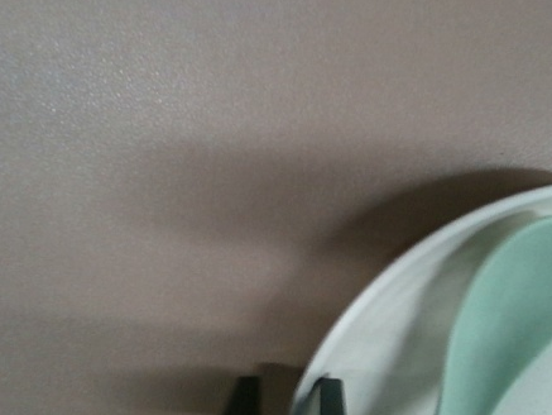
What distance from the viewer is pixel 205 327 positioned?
0.535 feet

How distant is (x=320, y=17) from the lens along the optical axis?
0.153 metres

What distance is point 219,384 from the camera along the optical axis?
0.166m

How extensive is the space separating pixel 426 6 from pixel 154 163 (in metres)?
0.098

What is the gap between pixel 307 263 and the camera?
0.530 feet

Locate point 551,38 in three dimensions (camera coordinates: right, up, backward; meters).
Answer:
(0.089, 0.055, -0.155)

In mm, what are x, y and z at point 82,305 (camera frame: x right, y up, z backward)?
(-62, -32, -161)

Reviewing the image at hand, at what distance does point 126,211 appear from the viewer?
0.519 ft

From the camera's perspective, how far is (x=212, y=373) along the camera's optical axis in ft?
0.542

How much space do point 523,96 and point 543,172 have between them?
0.087 feet

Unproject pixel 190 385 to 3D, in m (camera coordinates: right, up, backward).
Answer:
(-0.029, -0.061, -0.166)

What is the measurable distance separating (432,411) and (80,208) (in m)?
0.133

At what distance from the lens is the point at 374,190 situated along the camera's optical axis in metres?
0.159

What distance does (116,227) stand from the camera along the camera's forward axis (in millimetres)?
159

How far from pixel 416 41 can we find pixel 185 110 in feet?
0.247

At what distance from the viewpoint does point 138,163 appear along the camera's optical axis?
0.157m

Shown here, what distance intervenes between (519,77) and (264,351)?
0.407ft

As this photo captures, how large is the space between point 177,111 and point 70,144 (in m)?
0.034
